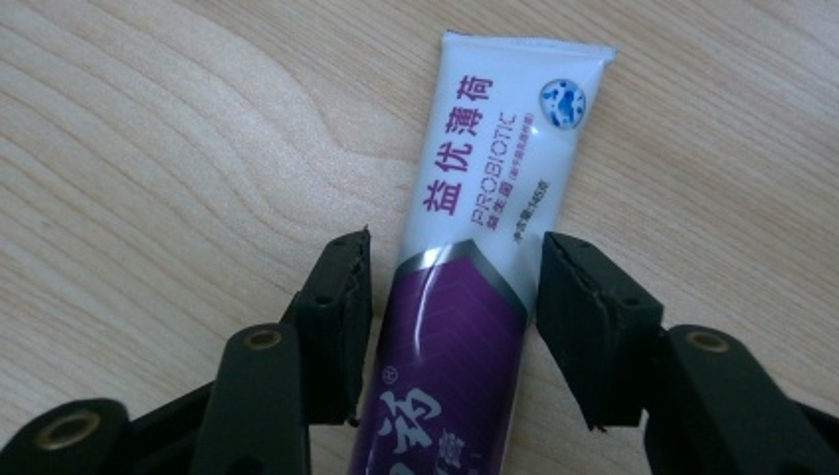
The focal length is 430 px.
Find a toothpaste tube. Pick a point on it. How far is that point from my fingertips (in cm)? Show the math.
Where the fingertips would meet: pixel (452, 270), depth ≈ 11.2 cm
Toothpaste tube: pixel (517, 84), depth ≈ 10.6 cm
Ahead = object depth − fingertip depth = 10.6 − 11.2 = -0.6 cm
Right of the fingertips ≈ 1.6 cm
Down from the fingertips ≈ -4.6 cm
Straight-line distance = √(ahead² + right² + down²) = √((-0.6)² + 1.6² + (-4.6)²) = 4.9 cm
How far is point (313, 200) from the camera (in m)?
0.118
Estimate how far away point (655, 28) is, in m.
0.127
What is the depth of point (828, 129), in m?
0.124
